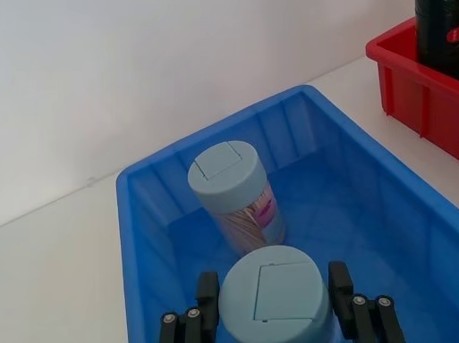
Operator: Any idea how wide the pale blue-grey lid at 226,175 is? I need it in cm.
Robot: Approximately 4.0 cm.
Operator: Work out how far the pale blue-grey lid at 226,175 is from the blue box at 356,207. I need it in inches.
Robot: Approximately 4.7 in.
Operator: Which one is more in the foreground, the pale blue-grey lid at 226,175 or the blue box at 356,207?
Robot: The pale blue-grey lid.
